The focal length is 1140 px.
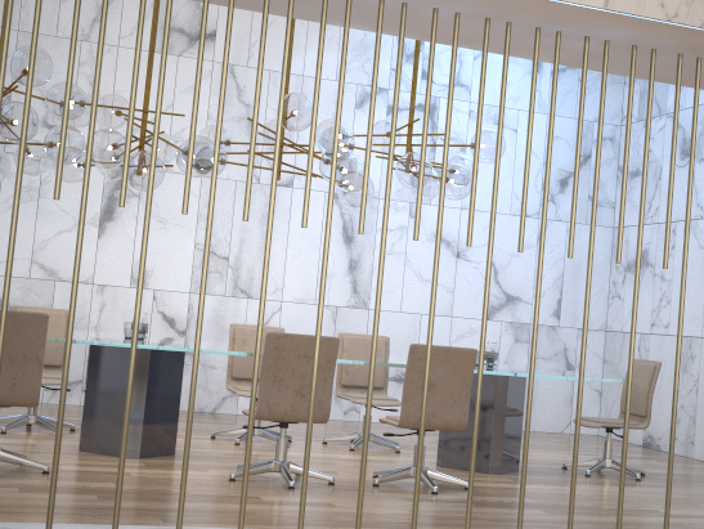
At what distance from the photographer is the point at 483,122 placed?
43.4 ft

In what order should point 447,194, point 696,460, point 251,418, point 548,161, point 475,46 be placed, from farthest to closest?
point 696,460, point 447,194, point 475,46, point 548,161, point 251,418

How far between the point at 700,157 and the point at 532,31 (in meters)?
7.44

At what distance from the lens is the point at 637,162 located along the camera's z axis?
1329cm

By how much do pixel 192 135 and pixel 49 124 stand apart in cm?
781

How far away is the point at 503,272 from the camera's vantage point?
13.3 metres

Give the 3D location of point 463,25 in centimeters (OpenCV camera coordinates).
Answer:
(51, -110, 518)

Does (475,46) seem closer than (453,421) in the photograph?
Yes

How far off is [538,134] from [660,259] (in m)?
2.10

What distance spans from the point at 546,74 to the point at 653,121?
1389mm

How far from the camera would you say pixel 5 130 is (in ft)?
25.1

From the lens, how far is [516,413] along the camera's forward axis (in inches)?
365

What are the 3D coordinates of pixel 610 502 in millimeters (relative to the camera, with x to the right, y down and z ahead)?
(1816, 1670, 7963)

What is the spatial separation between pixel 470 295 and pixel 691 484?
425cm

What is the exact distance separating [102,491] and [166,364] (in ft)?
5.92

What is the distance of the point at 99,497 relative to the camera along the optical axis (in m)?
6.51

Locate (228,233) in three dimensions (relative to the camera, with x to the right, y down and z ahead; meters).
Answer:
(-1.32, -0.33, 12.34)

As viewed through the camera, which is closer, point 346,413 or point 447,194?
point 447,194

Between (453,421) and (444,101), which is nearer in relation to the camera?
(453,421)

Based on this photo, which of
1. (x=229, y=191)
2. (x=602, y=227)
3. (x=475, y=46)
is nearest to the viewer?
(x=475, y=46)

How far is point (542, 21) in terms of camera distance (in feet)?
16.4

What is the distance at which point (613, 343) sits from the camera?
1343 cm

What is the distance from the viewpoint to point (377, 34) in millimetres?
4704
